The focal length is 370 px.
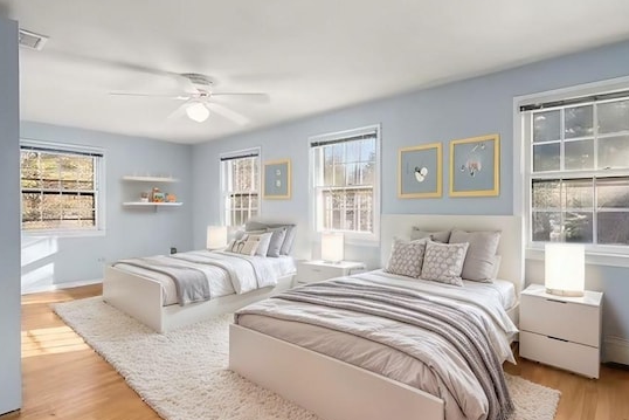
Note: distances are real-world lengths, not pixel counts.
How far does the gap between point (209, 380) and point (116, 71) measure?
8.96ft

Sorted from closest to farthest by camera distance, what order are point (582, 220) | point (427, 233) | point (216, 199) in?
point (582, 220), point (427, 233), point (216, 199)

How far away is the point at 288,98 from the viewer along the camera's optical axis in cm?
414

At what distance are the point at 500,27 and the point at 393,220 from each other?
2.08 meters

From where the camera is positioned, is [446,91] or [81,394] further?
[446,91]

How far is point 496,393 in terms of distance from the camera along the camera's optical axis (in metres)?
1.88

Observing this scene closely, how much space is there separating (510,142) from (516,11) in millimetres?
1255

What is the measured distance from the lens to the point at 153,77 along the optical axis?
347cm

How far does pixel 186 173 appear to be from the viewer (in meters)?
7.05

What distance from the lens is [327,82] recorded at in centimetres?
360

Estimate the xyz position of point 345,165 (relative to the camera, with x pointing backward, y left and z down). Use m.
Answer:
(-4.62, -0.40, -0.57)

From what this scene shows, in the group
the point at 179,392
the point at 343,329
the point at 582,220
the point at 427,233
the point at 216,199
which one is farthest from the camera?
the point at 216,199

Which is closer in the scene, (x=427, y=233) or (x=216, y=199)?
(x=427, y=233)

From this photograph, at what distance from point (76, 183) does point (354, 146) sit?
4382 mm

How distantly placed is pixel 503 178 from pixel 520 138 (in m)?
0.37

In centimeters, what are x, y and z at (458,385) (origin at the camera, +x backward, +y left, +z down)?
(-161, -65, 79)

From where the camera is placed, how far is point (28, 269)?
17.4 feet

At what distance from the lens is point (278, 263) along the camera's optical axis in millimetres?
4654

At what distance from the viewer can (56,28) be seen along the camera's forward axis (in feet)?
8.51

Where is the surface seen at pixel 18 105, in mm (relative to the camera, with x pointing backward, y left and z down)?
(-2342, 1801, -637)

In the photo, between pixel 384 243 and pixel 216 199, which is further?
pixel 216 199

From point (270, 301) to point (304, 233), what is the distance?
7.75ft

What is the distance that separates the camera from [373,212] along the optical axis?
428 cm
